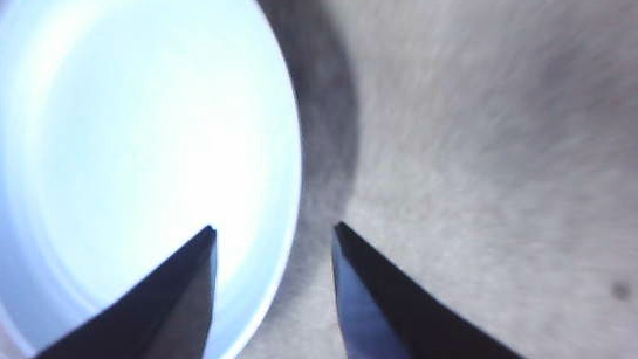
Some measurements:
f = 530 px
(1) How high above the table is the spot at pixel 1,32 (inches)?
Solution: about 1.0 in
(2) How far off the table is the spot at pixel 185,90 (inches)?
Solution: about 0.0 in
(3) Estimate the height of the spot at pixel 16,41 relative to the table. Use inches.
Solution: about 0.7 in
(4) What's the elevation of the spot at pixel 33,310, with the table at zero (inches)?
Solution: about 0.7 in
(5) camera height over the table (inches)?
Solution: about 7.2 in
